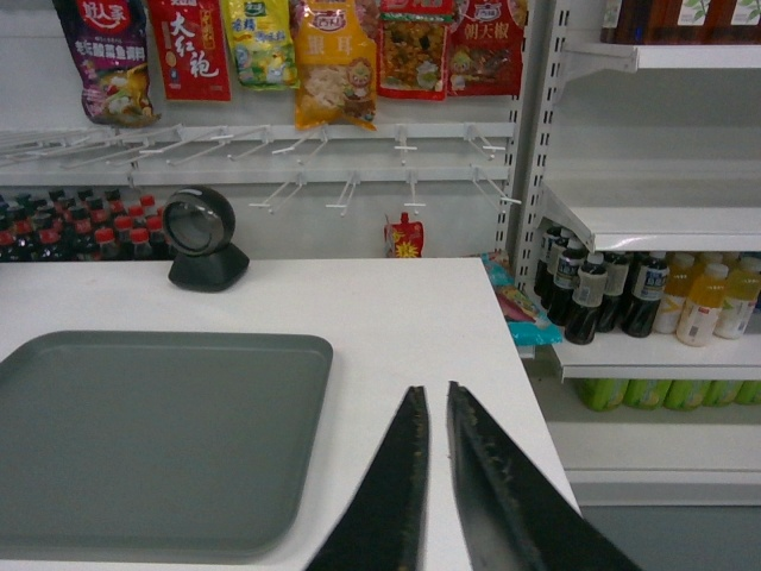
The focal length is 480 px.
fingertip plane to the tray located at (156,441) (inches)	8.6
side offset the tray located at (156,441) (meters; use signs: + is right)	-0.219
